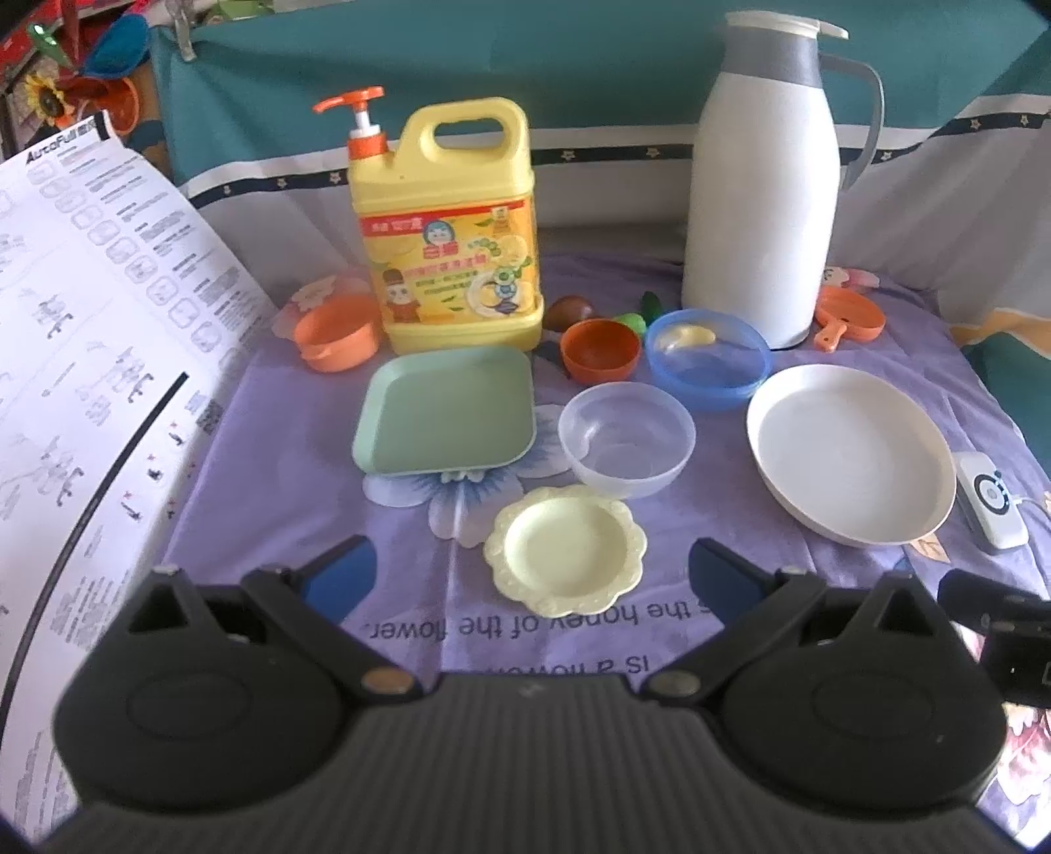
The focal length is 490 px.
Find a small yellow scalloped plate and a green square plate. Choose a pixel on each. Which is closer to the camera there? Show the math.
Small yellow scalloped plate: pixel (565, 549), depth ≈ 30.2 cm
Green square plate: pixel (447, 408), depth ≈ 40.6 cm
Comparison: 30.2 < 40.6
Closer to the camera: small yellow scalloped plate
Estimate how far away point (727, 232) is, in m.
0.387
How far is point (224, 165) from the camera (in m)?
0.496
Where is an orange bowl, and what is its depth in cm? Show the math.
Pixel: (600, 349)
Edge pixels: (560, 353), (642, 347)
Span in the image = √((642 − 560)² + (353 − 347)²) = 82 px
True span ≈ 6.9 cm
Distance from the camera = focal length × true span / span in the image = 490 × 6.9 / 82 = 41.2 cm
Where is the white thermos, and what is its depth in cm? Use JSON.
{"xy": [762, 178], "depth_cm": 33.8}
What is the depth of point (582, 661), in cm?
24.8
